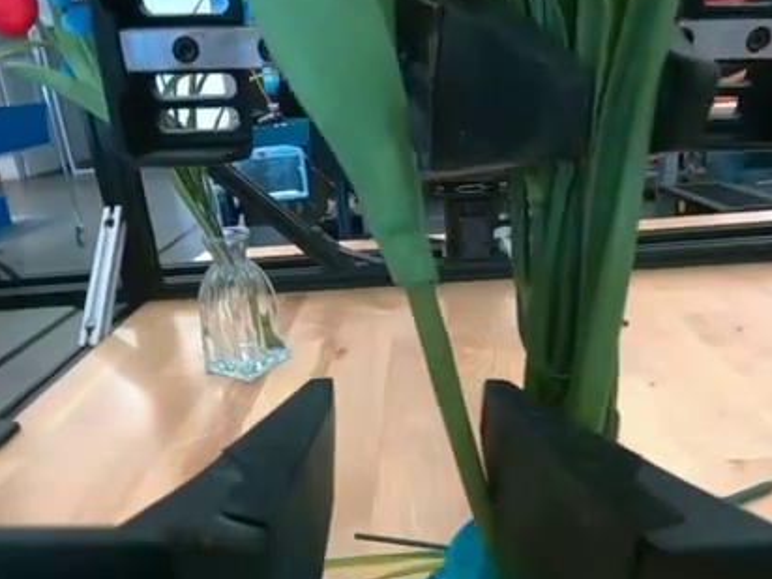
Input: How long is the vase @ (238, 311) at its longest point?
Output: around 11.1 cm
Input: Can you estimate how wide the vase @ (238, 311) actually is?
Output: Looks like 5.8 cm.
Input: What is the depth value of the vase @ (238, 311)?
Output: Maybe 47.1 cm.
